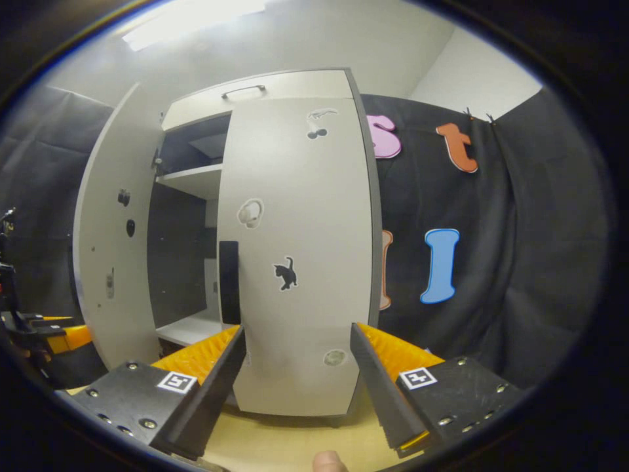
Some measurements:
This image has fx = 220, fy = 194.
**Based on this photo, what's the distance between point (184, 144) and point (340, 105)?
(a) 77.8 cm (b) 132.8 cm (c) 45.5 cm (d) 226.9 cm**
(c) 45.5 cm

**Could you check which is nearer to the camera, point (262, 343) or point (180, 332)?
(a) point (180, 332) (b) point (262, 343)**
(b) point (262, 343)

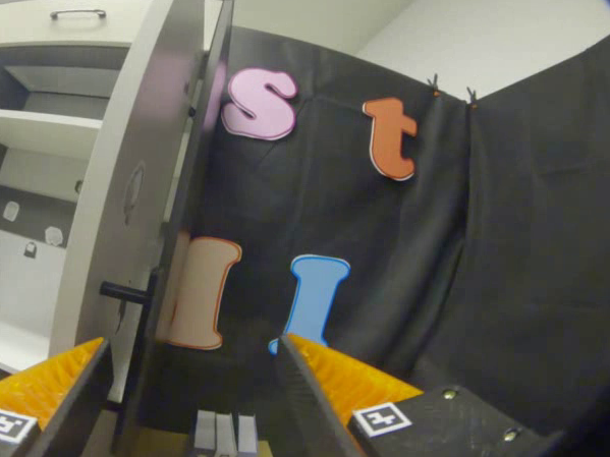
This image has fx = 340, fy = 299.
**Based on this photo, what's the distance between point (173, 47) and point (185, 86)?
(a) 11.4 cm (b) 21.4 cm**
(a) 11.4 cm

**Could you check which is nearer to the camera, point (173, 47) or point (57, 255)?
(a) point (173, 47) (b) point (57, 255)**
(a) point (173, 47)

